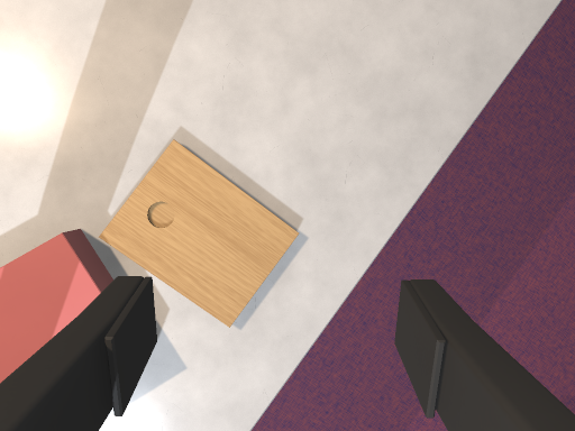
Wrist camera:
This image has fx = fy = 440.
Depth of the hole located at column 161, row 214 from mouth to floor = 0.5 centimetres
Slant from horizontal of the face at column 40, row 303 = 0°
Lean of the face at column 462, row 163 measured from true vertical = 90°
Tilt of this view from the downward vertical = 9°
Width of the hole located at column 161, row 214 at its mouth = 2.7 centimetres
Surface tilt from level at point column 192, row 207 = 0°
